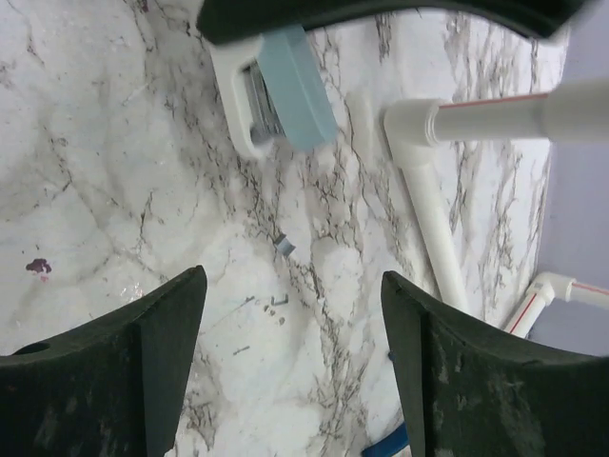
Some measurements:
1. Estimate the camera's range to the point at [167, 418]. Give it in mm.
111
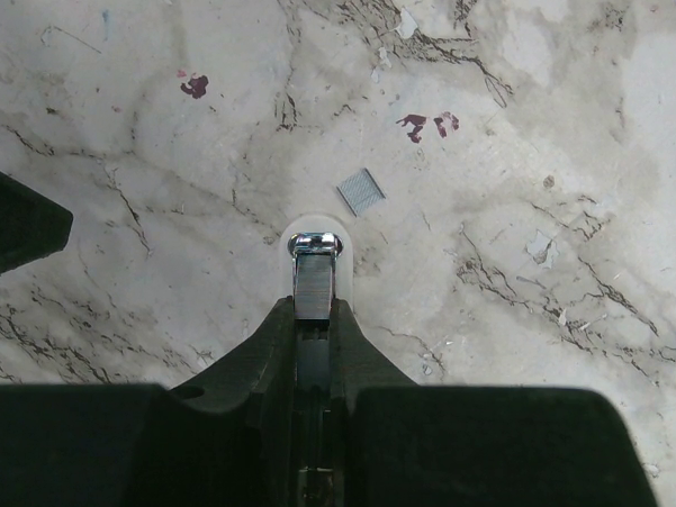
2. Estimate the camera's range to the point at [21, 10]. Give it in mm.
150
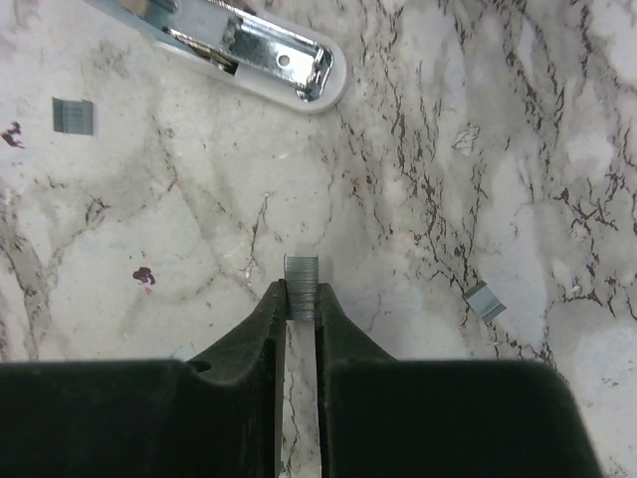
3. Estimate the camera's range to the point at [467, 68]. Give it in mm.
143
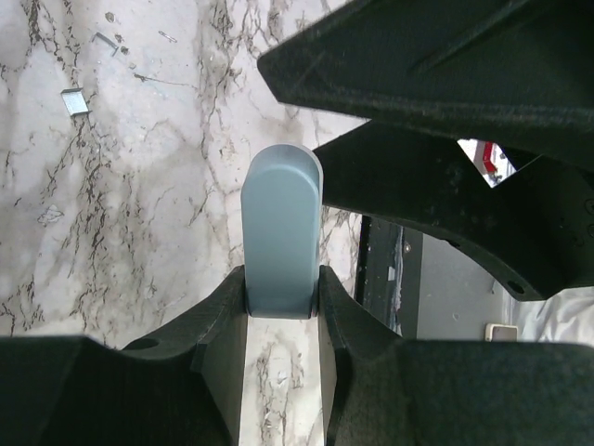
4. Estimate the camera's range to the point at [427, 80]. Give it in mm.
81
